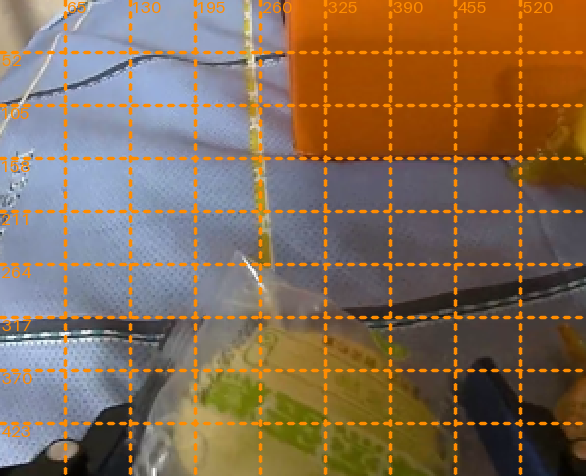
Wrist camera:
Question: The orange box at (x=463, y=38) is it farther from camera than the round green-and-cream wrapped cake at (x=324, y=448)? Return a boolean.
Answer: True

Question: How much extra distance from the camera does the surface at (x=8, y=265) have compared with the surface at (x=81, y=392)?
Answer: 30 millimeters, approximately.

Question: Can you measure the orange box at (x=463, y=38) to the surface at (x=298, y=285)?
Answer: About 99 millimeters.

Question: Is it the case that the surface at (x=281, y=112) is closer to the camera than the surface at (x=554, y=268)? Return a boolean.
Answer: False

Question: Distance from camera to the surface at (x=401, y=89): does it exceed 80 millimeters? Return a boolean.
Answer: True

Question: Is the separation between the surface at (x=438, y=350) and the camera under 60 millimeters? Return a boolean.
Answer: False

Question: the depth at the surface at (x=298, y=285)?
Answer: Somewhere near 135 millimeters.

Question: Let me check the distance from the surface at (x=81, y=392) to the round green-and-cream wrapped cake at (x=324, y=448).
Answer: approx 89 millimeters

